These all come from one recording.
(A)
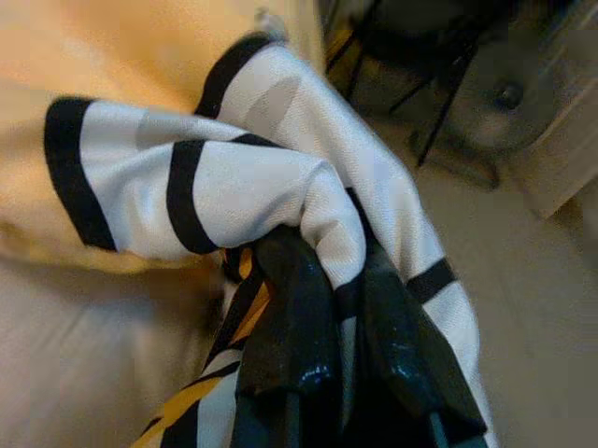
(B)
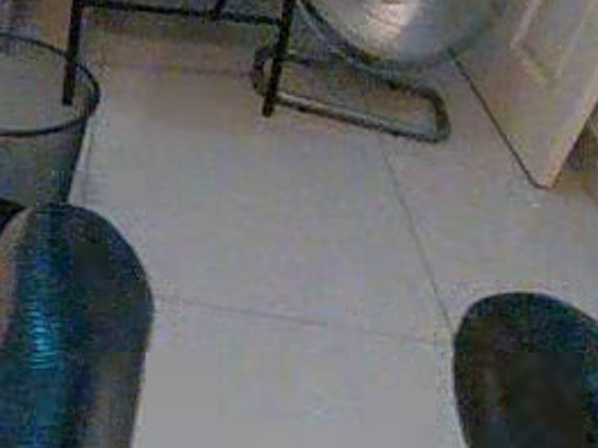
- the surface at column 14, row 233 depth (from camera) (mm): 106
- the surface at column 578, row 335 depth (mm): 92
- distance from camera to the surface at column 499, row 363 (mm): 99
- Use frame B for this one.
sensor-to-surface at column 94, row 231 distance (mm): 105
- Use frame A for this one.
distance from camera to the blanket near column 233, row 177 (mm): 86
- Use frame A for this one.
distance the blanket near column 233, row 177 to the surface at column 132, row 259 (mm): 38
